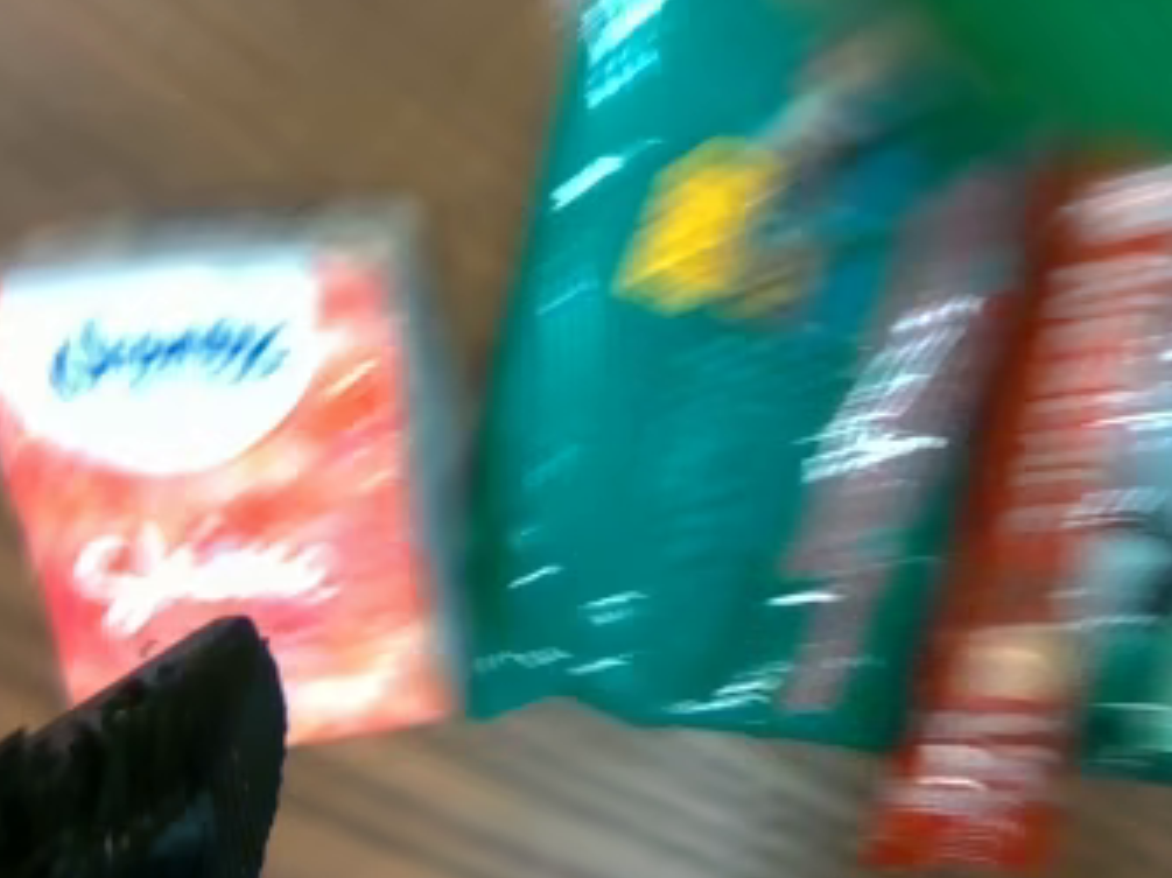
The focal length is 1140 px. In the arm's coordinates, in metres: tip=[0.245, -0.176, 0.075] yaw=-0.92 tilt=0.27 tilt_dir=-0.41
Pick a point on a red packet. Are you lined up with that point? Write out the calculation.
Red packet: at (190, 362)
Where the gripper would land: (616, 339)
Error right in the image ≈ -0.055 m
Error up in the image ≈ 0.007 m (measured parallel to the ground, though from here the point appears below the landing spot)
Image right, in the arm's axes = (cos(yaw), sin(yaw)) = (cos(-0.92), sin(-0.92)) = (0.606, -0.796)
Image up, in the arm's axes = (-sin(yaw), cos(yaw)) = (0.796, 0.606)
Move = error right · image right + error up · image up = -0.055 · (0.606, -0.796) + 0.007 · (0.796, 0.606) = (-0.028, 0.048) m
Target = tip + move = (0.245, -0.176) + (-0.028, 0.048) = (0.217, -0.128) m
Length of the move = √((-0.028)² + 0.048²) = 0.056 m
Lined up (within 0.02 m)? 0.056 ≥ 0.02, so no
